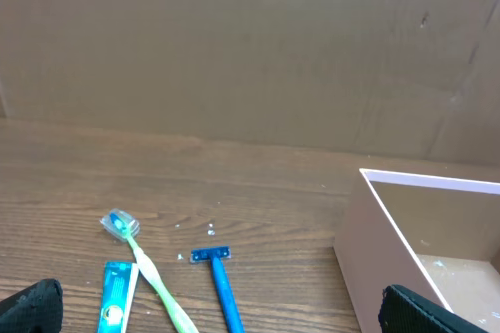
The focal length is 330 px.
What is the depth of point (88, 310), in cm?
27.3
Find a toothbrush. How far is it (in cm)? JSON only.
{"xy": [119, 228], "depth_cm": 34.5}
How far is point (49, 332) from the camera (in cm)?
8.8
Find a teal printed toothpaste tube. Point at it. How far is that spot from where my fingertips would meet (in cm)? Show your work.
Where the fingertips would meet: pixel (221, 296), depth ~ 9.5 cm
Teal printed toothpaste tube: pixel (121, 271), depth ~ 30.3 cm
Forward = object depth - fingertip depth = 30.3 - 9.5 = 20.8 cm
Right of the fingertips ~ -9.5 cm
Down from the fingertips ~ 5.1 cm
Distance = sqrt(forward**2 + right**2 + down**2) = sqrt(20.8**2 + (-9.5)**2 + 5.1**2) = 23.4 cm
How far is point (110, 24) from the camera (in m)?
0.522
